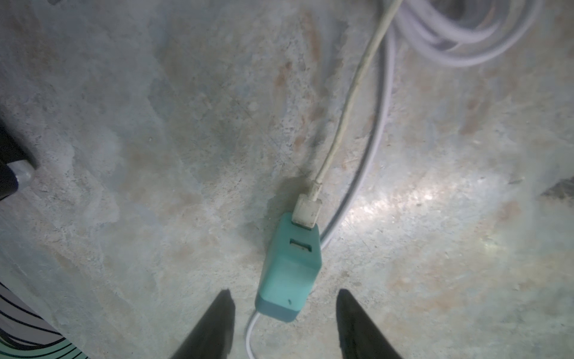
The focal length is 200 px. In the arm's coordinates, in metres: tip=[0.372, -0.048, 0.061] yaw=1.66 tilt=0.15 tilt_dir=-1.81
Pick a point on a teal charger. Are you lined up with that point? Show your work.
Teal charger: pixel (290, 267)
Where the gripper would land: (287, 271)
Offset right in the picture ≈ 0.002 m
Offset up in the picture ≈ 0.002 m
Picture right, in the arm's axes = (cos(yaw), sin(yaw)) = (cos(1.66), sin(1.66)) = (-0.089, 0.996)
Picture up, in the arm's axes = (-sin(yaw), cos(yaw)) = (-0.996, -0.089)
Move = offset right × picture right + offset up × picture up = 0.002 × (-0.089, 0.996) + 0.002 × (-0.996, -0.089) = (-0.002, 0.002) m
Goal = tip + move = (0.372, -0.048) + (-0.002, 0.002) = (0.370, -0.046) m
Distance to move = √((-0.002)² + 0.002²) = 0.003 m
Lined up (within 0.02 m)? 0.003 < 0.02, so yes
